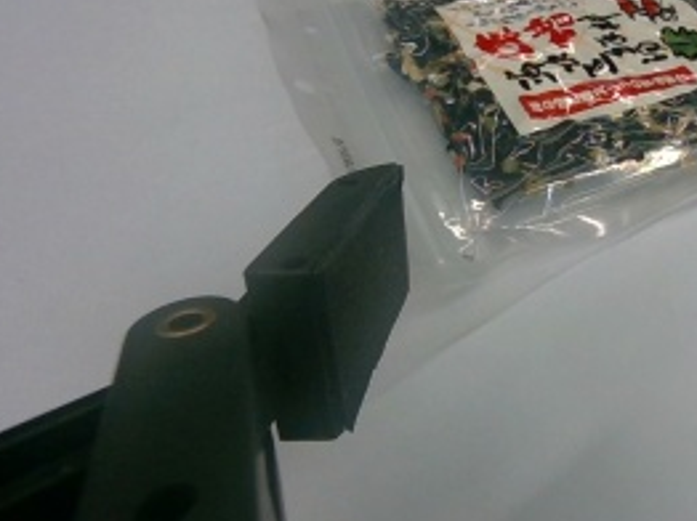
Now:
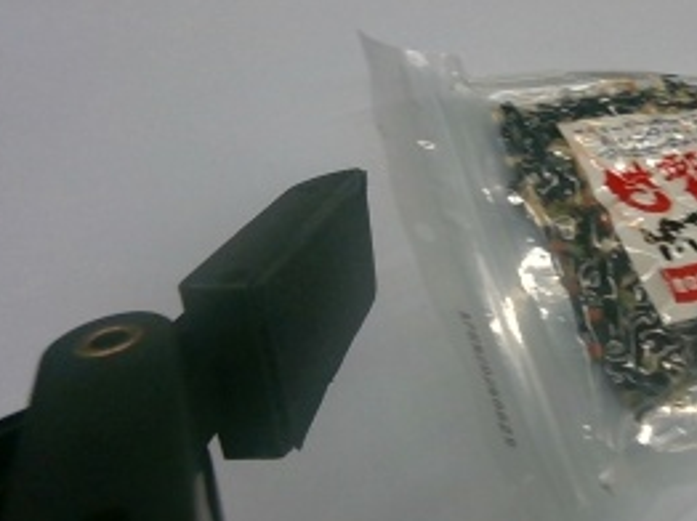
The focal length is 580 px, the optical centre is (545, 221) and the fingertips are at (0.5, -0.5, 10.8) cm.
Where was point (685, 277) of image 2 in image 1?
[542, 101]
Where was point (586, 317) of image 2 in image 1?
[453, 140]
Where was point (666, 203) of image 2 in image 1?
[530, 51]
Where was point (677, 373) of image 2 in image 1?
[530, 169]
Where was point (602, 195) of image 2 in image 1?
[471, 52]
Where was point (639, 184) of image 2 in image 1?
[507, 41]
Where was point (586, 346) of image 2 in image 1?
[452, 160]
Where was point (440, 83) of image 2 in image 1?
out of view
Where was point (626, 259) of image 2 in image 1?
[490, 94]
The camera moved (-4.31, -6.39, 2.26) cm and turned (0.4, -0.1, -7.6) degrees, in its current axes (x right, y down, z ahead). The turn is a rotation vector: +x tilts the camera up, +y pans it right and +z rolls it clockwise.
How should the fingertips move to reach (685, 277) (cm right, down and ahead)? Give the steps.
Match in image 1: (542, 101)
Lens distortion: small
Corrected for the turn = (542, 101) rotated by (-0.4, 0.1, 7.6) degrees = (559, 106)
Shift in y = 106 - 277 = -171 px
Pixels from centre = 106 - 221 = -115 px
Depth = (focal length * move down - pixels from centre * move ahead) / shift = (580 * (-6.39) - (-115) * 2.26) / (-171) = (-3706.2 - (-259.9)) / (-171) = -3446.3 / (-171) = 20.2 cm
Right of the camera = (x - centre x) * depth / focal length = (685 - 545) * 20.2 / 580 = 4.9 cm
Down from the camera = (y - centre y) * depth / focal length = (277 - 221) * 20.2 / 580 = 2.0 cm
From the fingertips = (right, down, depth) - fingertips = (4.9, 2.0, 20.2) - (0.5, -0.5, 10.8) = (4.4, 2.5, 9.4) cm
Is that point where the fingertips would close? no
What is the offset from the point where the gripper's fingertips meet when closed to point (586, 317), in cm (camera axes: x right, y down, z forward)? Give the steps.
Match in image 1: (453, 140)
Lens distortion: small
Corrected for the turn = (453, 140) rotated by (-0.4, 0.1, 7.6) degrees = (465, 133)
Shift in y = 133 - 317 = -184 px
Pixels from centre = 133 - 221 = -88 px
Depth = (focal length * move down - pixels from centre * move ahead) / shift = (580 * (-6.39) - (-88) * 2.26) / (-184) = (-3706.2 - (-198.88)) / (-184) = -3507.32 / (-184) = 19.1 cm
Right of the camera = (x - centre x) * depth / focal length = (586 - 545) * 19.1 / 580 = 1.4 cm
Down from the camera = (y - centre y) * depth / focal length = (317 - 221) * 19.1 / 580 = 3.2 cm
From the fingertips = (right, down, depth) - fingertips = (1.4, 3.2, 19.1) - (0.5, -0.5, 10.8) = (0.9, 3.7, 8.3) cm
Is that point where the fingertips would close? no
